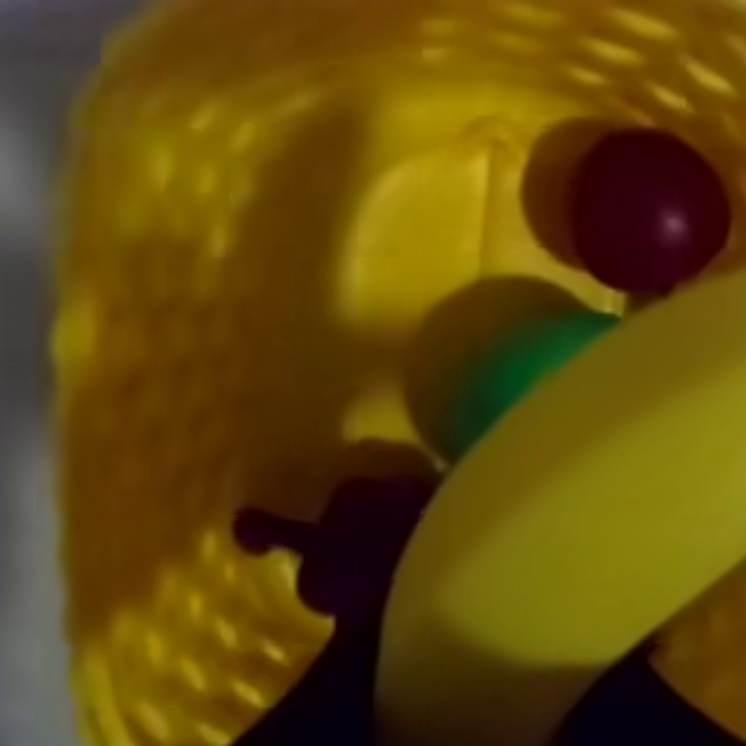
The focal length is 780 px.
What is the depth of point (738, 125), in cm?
18.2
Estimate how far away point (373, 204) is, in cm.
22.3
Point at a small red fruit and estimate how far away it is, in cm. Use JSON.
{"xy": [648, 208], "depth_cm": 19.6}
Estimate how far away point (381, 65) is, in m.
0.19
